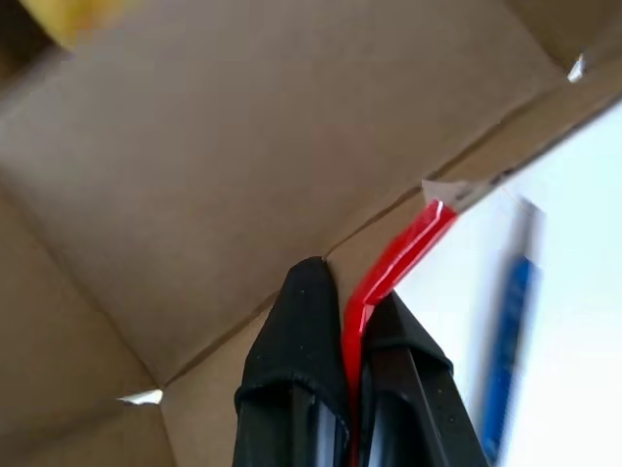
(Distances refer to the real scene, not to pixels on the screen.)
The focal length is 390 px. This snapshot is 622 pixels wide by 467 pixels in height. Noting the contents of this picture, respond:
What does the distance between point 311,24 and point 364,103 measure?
0.140 ft

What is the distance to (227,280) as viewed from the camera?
0.574 ft

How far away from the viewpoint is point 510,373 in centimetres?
20.0

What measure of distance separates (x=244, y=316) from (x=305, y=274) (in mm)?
108

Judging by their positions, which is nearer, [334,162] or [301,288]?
[301,288]

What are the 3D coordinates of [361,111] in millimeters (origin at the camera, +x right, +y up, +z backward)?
(22, 53, -169)

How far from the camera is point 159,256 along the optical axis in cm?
17.9

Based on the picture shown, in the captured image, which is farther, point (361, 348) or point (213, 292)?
point (213, 292)

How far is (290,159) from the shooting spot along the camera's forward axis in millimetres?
168

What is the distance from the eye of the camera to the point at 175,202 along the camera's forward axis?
175 mm

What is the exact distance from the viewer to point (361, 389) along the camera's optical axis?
61 mm

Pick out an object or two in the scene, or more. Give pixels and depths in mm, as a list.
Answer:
- red tape [401,259]: 63 mm

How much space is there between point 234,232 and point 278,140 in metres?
0.04

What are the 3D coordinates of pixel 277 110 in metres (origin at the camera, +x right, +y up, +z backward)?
(-0.015, 0.054, -0.168)

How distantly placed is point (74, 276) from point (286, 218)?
10.7 cm

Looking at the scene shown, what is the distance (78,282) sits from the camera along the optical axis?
182 mm

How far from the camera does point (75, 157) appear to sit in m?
0.17
